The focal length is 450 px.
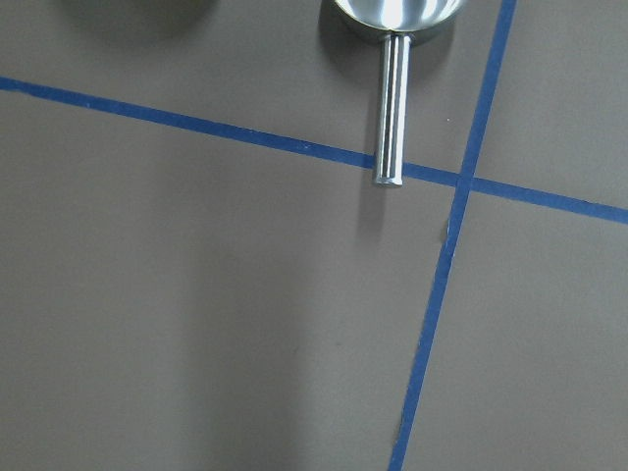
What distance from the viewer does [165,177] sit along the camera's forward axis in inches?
13.52

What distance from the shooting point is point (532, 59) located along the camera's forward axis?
1.056 ft

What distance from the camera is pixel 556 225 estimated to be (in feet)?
1.07

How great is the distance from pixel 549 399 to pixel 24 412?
0.41 m

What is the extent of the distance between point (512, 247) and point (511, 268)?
0.01m

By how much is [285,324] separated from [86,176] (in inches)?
7.45

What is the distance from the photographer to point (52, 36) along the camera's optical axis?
13.52 inches

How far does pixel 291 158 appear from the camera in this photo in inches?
13.25

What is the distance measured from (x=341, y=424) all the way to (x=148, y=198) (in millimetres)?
226

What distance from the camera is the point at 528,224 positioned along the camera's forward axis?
328 millimetres

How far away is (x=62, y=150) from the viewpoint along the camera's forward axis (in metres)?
0.35

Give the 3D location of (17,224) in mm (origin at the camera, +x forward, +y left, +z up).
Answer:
(353, 233, 8)

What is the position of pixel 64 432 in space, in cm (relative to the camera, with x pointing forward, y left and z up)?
(35.9, 20.0, -15.8)

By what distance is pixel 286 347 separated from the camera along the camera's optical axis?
34.4 centimetres

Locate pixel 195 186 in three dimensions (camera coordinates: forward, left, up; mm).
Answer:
(342, 90, 36)

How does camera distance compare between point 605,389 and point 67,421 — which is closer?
point 605,389

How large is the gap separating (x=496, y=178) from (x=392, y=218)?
8.0 cm

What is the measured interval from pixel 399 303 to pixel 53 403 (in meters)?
0.28

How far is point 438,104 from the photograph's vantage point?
0.33m

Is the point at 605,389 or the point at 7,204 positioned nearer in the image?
the point at 605,389

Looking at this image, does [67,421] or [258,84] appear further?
[67,421]
